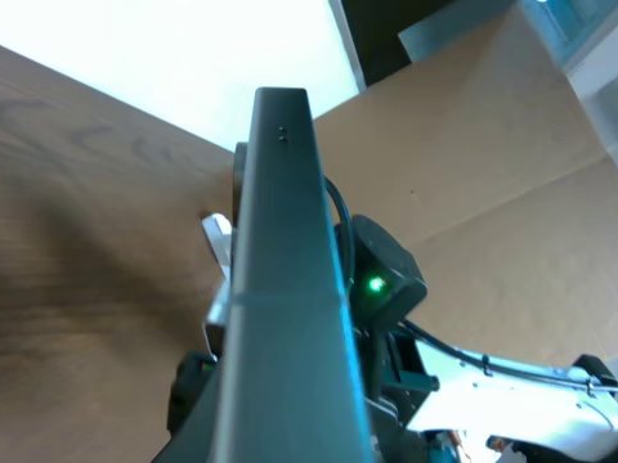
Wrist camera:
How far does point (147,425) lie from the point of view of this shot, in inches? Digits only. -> 16.1
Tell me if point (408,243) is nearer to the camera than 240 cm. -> Yes
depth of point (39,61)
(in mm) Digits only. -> 504
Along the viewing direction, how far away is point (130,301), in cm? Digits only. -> 46.8
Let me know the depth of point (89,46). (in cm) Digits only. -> 52.4
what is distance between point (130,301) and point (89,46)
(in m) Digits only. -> 0.337
